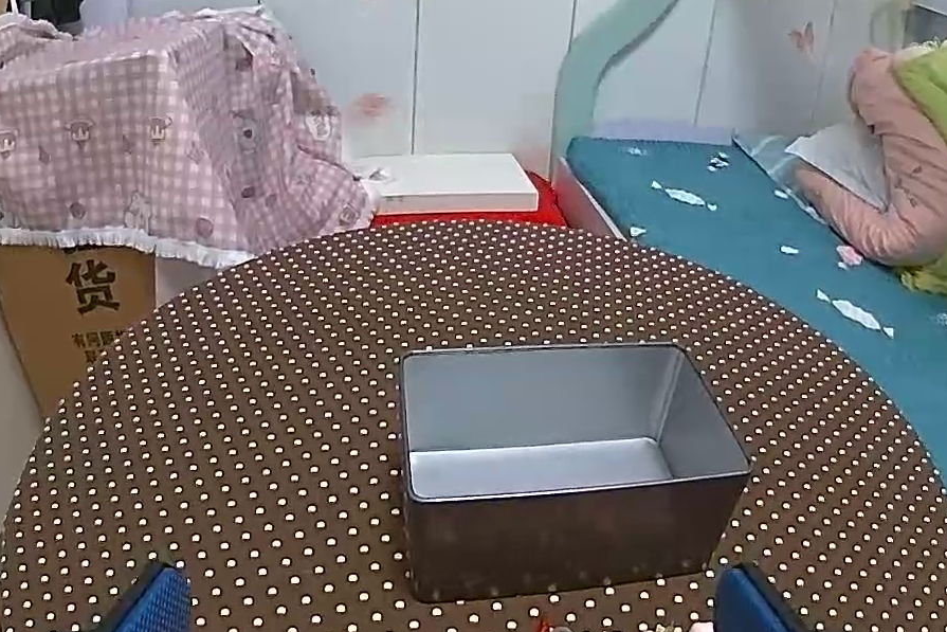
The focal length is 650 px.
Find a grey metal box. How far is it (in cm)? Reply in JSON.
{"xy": [567, 465], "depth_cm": 34.0}
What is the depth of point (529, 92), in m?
1.585
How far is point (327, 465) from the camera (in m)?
0.339
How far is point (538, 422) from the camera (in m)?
0.338
